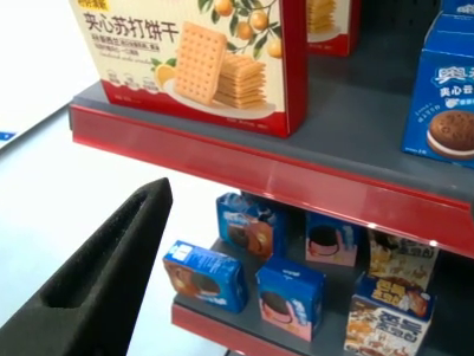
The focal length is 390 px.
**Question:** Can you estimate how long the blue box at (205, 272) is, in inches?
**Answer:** About 6.0in

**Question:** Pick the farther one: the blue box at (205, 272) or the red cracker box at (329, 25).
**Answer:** The blue box

